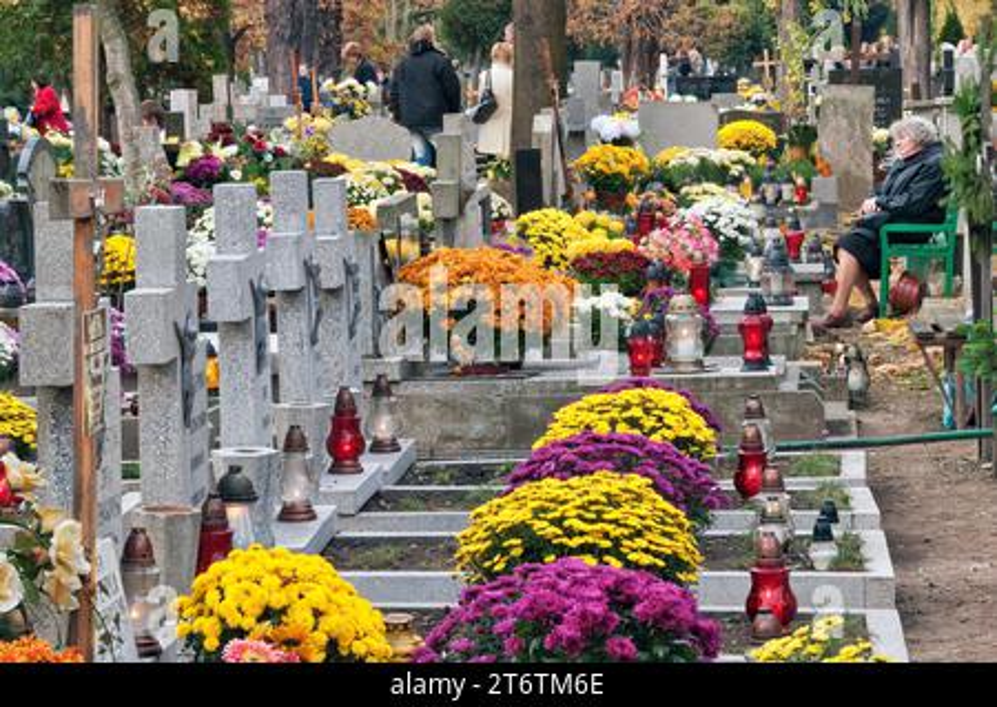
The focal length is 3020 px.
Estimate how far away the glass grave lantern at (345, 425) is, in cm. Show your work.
Endpoints: (345, 386), (345, 474)
Physical span ≈ 39.7 cm
Apparent span = 474 - 386 = 88 px
Depth = focal length × physical span / apparent span = 3020 × 39.7 / 88 = 1362.4 cm
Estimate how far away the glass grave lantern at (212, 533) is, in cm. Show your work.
Endpoints: (212, 493), (205, 570)
Physical span ≈ 26.5 cm
Apparent span = √((212 - 205)² + (570 - 493)²) = 77 px
Depth = focal length × physical span / apparent span = 3020 × 26.5 / 77 = 1039.4 cm
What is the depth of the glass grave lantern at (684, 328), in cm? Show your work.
Endpoints: (685, 294), (684, 372)
Physical span ≈ 39.4 cm
Apparent span = √((685 - 684)² + (372 - 294)²) = 78 px
Depth = focal length × physical span / apparent span = 3020 × 39.4 / 78 = 1525.5 cm
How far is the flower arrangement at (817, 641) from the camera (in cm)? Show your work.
Endpoints: (746, 657), (886, 657)
Physical span ≈ 39.9 cm
Apparent span = 886 - 746 = 140 px
Depth = focal length × physical span / apparent span = 3020 × 39.9 / 140 = 860.7 cm
